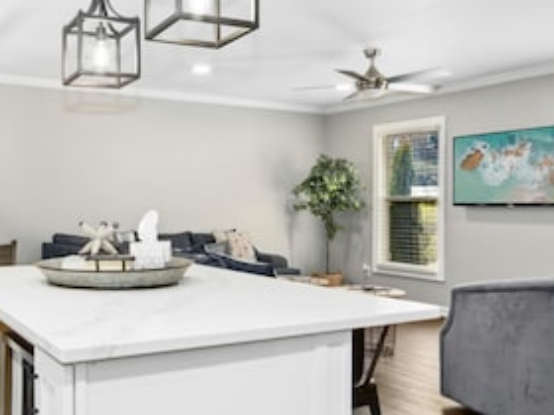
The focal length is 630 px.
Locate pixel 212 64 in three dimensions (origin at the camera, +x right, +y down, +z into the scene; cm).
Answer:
(-61, -131, 579)

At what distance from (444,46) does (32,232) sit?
4.09 meters

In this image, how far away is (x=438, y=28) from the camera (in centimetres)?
486

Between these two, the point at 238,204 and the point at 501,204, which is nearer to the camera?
the point at 501,204

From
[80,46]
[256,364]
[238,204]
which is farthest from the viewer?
[238,204]

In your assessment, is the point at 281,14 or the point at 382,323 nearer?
the point at 382,323

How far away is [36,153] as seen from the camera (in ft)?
19.8

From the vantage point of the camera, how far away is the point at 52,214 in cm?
616

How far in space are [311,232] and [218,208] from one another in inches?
55.4

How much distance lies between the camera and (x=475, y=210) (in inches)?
265

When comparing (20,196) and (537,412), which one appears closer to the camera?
(537,412)

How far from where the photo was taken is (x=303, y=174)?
27.0ft

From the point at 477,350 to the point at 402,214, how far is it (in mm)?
3909

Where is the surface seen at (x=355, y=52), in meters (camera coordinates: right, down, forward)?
(0.62, -1.30, 5.50)

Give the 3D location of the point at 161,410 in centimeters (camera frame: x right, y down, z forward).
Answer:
(-25, 43, 133)

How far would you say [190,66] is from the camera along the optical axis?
5801mm

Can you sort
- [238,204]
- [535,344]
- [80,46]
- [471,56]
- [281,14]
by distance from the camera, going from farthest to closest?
[238,204] → [471,56] → [281,14] → [535,344] → [80,46]

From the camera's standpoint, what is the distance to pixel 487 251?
6.61 meters

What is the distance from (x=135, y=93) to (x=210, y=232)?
1788mm

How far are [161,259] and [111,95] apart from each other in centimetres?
491

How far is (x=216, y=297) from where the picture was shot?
1.85 meters

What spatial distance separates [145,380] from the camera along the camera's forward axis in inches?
51.5

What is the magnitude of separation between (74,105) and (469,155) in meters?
4.01
